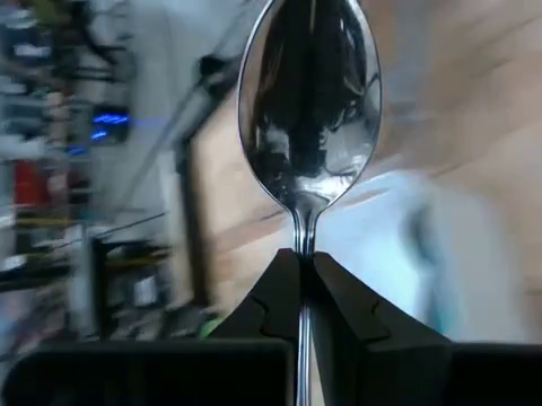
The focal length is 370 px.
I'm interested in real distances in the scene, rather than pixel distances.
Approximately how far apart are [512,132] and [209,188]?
1.564 ft

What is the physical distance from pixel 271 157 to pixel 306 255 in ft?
0.094

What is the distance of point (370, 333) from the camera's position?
6.0 cm

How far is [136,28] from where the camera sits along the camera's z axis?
13.688 ft

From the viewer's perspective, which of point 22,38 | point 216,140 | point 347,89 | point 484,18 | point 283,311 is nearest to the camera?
point 283,311

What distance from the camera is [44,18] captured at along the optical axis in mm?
3808

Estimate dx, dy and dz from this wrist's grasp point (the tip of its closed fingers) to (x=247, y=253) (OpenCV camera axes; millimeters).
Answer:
(-43, 52, 409)

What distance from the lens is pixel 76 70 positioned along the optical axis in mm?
3949

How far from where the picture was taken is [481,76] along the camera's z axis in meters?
0.241

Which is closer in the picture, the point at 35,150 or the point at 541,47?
the point at 541,47

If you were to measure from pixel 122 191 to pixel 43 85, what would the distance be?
134.6 cm

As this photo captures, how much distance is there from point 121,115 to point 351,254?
439.2 cm

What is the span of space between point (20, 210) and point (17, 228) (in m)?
0.268

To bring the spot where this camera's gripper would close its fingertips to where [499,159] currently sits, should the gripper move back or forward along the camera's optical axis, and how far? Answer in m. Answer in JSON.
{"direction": "forward", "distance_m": 0.123}

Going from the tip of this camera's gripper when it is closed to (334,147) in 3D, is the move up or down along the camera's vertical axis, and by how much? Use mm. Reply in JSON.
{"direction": "up", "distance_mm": 34}

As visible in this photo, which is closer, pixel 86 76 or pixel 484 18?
pixel 484 18

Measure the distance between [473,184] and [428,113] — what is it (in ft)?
0.210

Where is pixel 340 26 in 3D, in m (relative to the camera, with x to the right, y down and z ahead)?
(0.018, -0.046, 0.096)

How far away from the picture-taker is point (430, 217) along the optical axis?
0.268 m

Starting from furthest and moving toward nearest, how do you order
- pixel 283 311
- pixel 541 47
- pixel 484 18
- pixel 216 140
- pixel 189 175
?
pixel 189 175, pixel 216 140, pixel 484 18, pixel 541 47, pixel 283 311

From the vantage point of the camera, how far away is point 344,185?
0.332 feet

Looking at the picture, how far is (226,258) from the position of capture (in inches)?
22.66

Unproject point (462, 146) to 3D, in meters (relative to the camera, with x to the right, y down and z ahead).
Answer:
(0.133, -0.039, 0.252)

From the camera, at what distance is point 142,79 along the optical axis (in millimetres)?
3927

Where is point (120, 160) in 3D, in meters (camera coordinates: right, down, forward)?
(-1.765, -0.495, 4.273)

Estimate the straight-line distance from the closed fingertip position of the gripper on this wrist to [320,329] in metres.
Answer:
0.028
